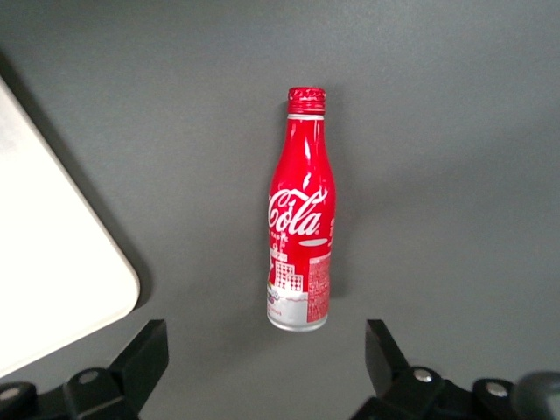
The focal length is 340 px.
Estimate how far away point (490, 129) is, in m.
0.280
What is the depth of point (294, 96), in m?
0.237
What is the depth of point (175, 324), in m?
0.318
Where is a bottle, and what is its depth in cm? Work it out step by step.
Pixel: (302, 197)
Endpoints: (293, 331), (309, 87)
Apparent size = sqrt((309 - 293)^2 + (331 - 87)^2) = 245 px
Actual size: about 18.1 cm
Depth = focal length * actual size / apparent size = 340 * 18.1 / 245 = 25.1 cm
